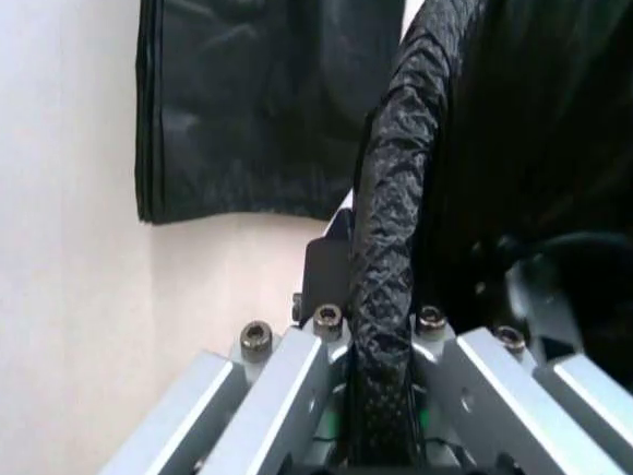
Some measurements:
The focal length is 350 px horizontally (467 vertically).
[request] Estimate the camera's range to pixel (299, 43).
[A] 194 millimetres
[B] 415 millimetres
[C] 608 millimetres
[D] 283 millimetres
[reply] [B]
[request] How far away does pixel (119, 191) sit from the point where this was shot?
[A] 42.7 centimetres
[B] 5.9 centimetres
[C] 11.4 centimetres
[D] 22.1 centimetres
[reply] [A]
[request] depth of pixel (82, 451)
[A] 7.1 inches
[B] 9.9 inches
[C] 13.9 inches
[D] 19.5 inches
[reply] [D]
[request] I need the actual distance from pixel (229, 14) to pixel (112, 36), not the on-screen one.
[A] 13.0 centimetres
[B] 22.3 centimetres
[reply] [A]
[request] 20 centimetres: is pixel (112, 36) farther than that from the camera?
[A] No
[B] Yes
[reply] [B]
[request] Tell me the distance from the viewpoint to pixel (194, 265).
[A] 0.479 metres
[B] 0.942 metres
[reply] [A]
